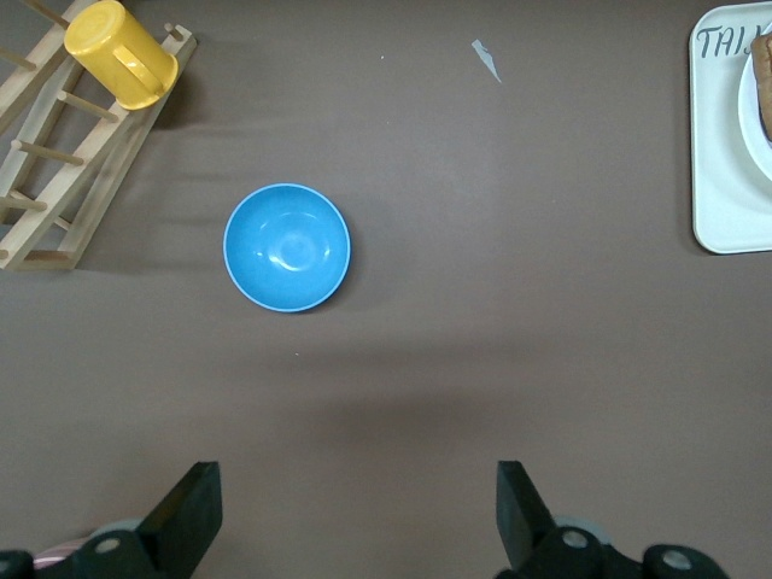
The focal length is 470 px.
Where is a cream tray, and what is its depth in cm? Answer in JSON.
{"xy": [724, 181], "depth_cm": 52.1}
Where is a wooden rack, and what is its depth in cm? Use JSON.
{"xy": [70, 180], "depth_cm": 48.8}
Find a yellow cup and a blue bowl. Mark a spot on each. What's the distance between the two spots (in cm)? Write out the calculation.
Yellow cup: pixel (118, 53), depth: about 43.3 cm
Blue bowl: pixel (288, 246), depth: about 53.6 cm
Offset across the image: about 22.0 cm
Depth offset = 53.6 - 43.3 = 10.3 cm
Distance = sqrt(offset across the image^2 + depth offset^2) = sqrt(22.0^2 + 10.3^2) = 24.3 cm
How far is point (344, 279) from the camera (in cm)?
54.5
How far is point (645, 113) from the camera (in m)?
0.52
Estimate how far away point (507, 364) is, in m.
0.55
